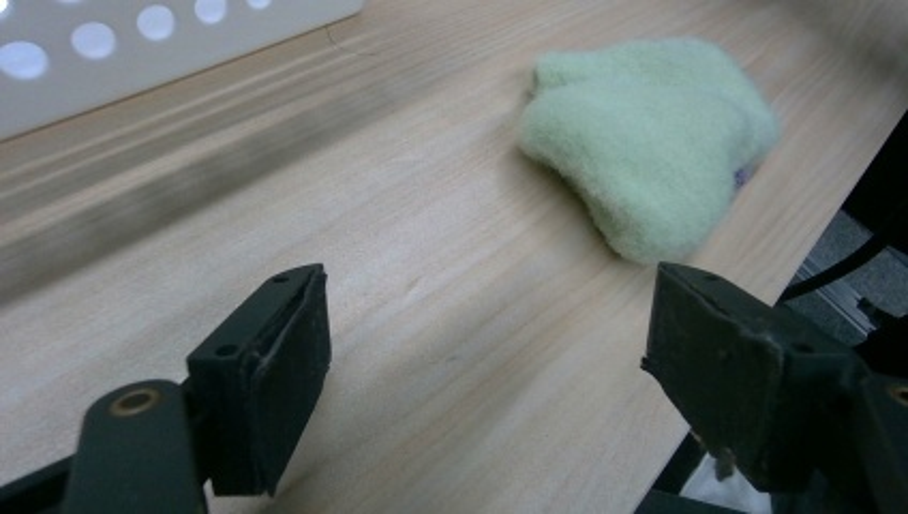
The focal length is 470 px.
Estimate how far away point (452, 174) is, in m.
0.15
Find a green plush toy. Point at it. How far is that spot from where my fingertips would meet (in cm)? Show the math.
Where the fingertips would meet: at (493, 288), depth ≈ 11.4 cm
Green plush toy: at (647, 123), depth ≈ 14.9 cm
Forward = object depth - fingertip depth = 14.9 - 11.4 = 3.5 cm
Right of the fingertips ≈ 5.3 cm
Down from the fingertips ≈ -5.1 cm
Total distance = √(forward² + right² + down²) = √(3.5² + 5.3² + (-5.1)²) = 8.1 cm
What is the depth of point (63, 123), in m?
0.12
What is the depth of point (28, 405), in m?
0.09
